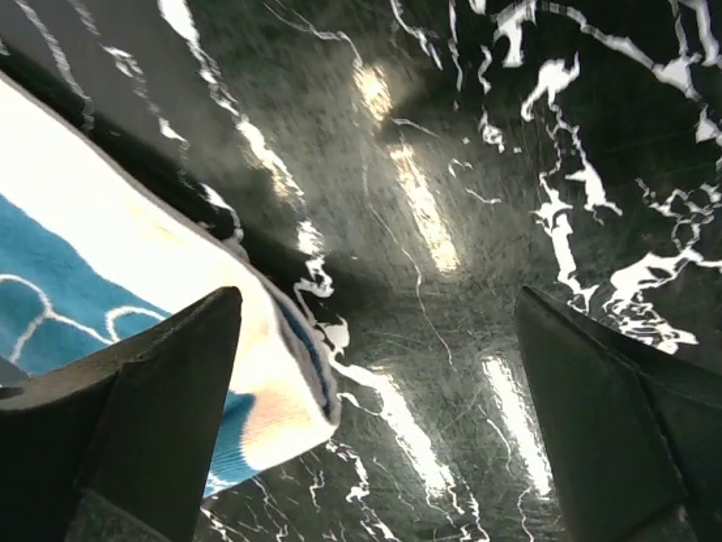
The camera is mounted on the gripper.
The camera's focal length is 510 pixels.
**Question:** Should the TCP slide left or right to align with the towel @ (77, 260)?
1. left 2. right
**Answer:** 1. left

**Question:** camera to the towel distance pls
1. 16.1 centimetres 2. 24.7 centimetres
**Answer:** 2. 24.7 centimetres

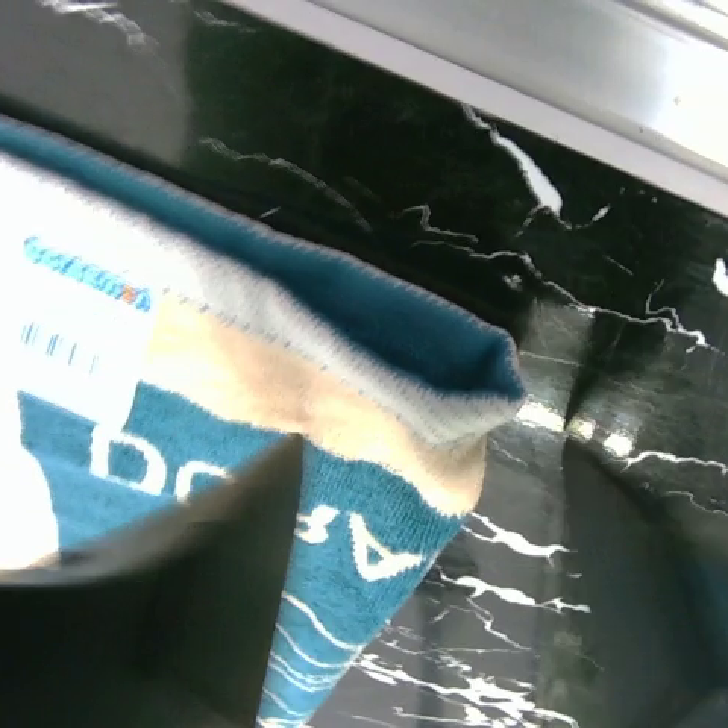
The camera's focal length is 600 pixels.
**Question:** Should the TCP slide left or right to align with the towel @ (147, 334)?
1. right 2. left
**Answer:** 2. left

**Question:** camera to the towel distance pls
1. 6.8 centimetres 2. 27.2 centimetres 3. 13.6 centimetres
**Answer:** 3. 13.6 centimetres

